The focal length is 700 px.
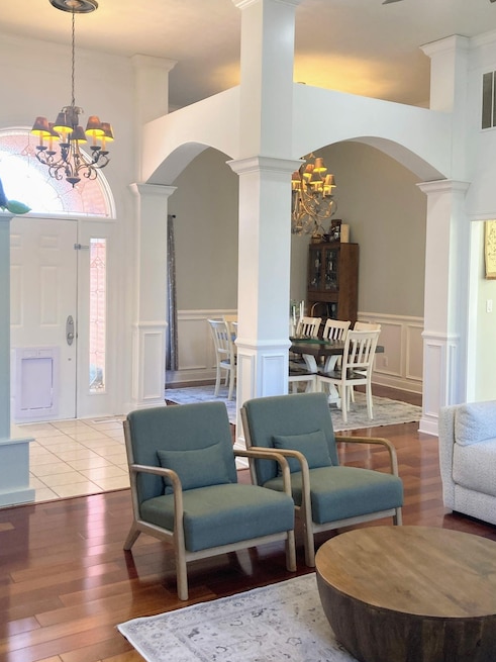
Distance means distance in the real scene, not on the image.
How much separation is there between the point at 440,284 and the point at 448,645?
15.1 feet

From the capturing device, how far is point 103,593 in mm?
3292

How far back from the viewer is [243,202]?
549 cm

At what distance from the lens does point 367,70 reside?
7.19 metres

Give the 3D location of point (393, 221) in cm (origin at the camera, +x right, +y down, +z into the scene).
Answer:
(196, -147, 932)

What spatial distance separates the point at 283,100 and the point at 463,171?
85.6 inches

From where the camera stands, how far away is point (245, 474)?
207 inches

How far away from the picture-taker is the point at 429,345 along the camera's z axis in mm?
6763

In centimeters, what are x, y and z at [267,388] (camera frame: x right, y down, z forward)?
(15, 46, 555)

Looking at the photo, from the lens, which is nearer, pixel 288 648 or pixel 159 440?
pixel 288 648

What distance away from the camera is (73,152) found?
20.5 ft

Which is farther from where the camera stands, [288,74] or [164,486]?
[288,74]

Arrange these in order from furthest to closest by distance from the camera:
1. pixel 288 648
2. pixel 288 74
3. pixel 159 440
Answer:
1. pixel 288 74
2. pixel 159 440
3. pixel 288 648

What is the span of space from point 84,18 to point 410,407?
5.23m

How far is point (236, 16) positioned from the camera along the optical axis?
5771 millimetres

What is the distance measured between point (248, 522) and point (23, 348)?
4.15 metres

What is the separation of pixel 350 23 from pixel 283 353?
288 cm

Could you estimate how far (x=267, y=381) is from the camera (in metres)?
5.55

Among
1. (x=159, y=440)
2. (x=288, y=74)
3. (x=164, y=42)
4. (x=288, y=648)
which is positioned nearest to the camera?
(x=288, y=648)

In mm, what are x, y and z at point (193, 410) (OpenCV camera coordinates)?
(-300, 439, 3878)

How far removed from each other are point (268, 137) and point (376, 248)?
4.73 metres

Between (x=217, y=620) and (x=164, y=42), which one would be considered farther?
(x=164, y=42)

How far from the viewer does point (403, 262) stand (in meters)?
9.19
